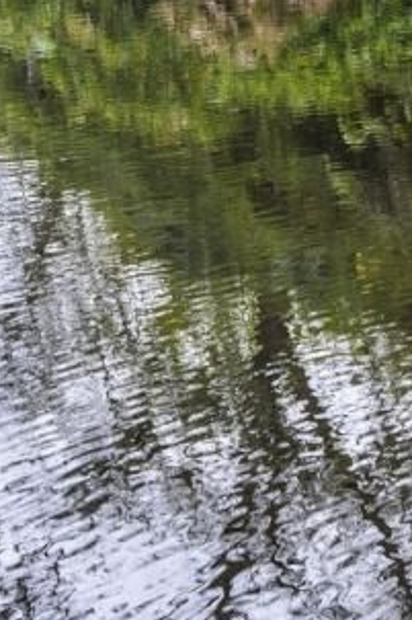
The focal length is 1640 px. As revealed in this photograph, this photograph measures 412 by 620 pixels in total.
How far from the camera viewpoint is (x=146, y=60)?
27.2ft

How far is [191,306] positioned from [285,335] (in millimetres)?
412

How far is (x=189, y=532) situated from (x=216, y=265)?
5.95 ft

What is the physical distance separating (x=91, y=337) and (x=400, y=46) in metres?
4.04

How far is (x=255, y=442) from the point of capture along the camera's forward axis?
4.02 metres

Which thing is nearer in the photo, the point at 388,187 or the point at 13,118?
the point at 388,187

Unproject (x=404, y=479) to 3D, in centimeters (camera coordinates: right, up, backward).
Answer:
(46, -39, -376)

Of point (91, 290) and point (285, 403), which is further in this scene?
point (91, 290)

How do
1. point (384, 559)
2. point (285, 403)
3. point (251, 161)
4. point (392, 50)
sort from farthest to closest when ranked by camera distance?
point (392, 50)
point (251, 161)
point (285, 403)
point (384, 559)

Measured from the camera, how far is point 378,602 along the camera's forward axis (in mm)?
3245

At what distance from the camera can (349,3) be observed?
9456mm

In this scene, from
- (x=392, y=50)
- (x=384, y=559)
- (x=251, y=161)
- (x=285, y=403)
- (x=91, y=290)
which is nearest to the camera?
(x=384, y=559)

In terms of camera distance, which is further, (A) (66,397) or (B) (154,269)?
(B) (154,269)

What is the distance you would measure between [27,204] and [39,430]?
202 centimetres

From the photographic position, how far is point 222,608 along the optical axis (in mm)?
3267

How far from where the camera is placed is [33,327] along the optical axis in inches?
192

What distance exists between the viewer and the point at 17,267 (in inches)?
213

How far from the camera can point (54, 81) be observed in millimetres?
7967

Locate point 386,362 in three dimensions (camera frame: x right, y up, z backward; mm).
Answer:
(488, -141, -4437)

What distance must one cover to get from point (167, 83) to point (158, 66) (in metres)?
0.39

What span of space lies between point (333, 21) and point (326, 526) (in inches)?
228

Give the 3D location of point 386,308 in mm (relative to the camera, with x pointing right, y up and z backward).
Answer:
(531, 3, -4825)

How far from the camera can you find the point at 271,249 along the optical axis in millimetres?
5411
